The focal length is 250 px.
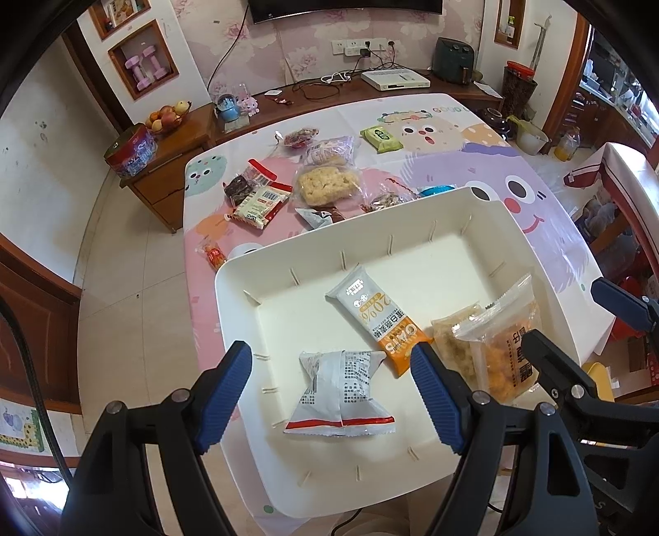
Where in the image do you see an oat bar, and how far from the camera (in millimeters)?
[377, 320], 261 millimeters

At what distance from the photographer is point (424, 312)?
275 millimetres

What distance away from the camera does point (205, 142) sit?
33.81 inches

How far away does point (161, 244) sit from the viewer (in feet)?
4.031

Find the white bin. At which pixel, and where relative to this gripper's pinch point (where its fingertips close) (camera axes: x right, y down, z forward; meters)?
[490, 206], offset (0.189, -0.119, 0.111)

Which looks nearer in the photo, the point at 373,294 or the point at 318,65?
the point at 373,294

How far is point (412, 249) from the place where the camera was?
0.306 metres

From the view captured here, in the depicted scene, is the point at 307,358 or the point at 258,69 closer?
the point at 307,358

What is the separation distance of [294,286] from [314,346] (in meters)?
0.076

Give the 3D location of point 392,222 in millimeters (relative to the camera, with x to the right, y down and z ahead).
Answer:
(68, -59, 255)

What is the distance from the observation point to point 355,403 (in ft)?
0.625

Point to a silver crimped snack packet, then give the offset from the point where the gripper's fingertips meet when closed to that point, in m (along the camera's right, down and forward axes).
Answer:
(340, 398), offset (0.010, 0.062, 0.061)

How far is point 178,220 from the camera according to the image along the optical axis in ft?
3.875

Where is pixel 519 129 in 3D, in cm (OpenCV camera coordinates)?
(138.1, -108.3, 118.3)

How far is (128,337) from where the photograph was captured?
3.347 feet

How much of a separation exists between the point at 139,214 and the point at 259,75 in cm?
122.0

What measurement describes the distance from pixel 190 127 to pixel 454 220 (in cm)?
117.9

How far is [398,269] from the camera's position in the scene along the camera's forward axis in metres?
0.299

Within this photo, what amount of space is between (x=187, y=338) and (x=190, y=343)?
0.030 meters

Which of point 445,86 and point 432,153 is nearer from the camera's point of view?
point 432,153

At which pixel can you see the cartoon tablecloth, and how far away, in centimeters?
(474,161), 36.6 centimeters
